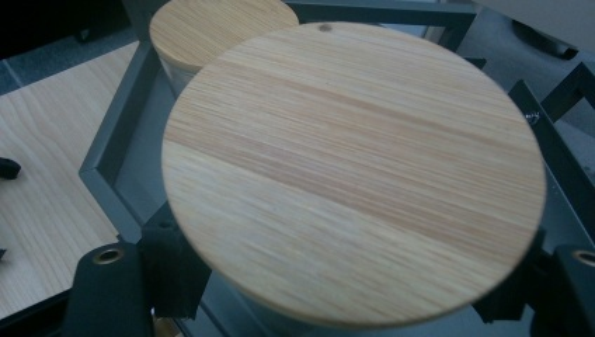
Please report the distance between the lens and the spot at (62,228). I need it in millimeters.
281 millimeters

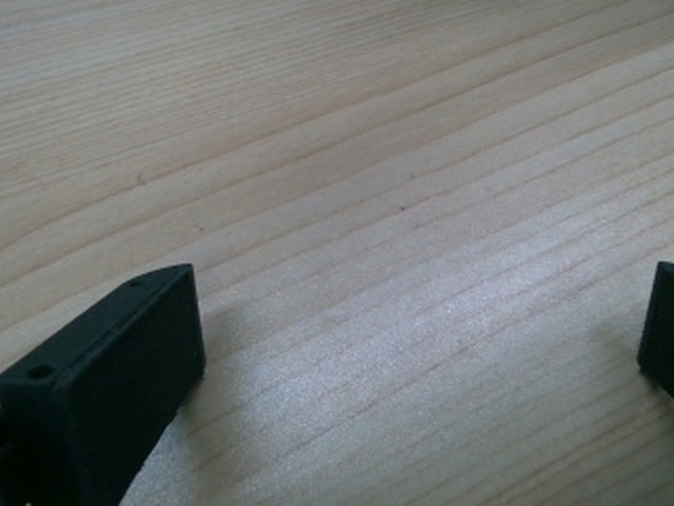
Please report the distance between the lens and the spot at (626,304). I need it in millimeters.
127 millimeters

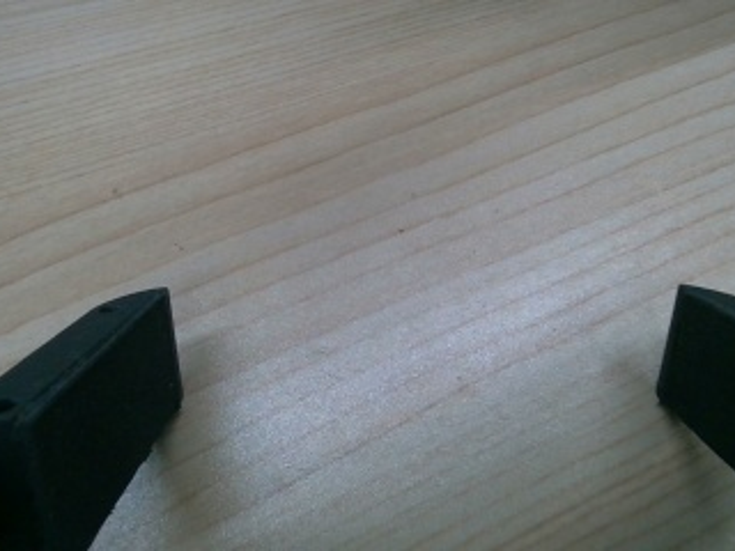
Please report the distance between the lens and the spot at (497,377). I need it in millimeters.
126 millimeters

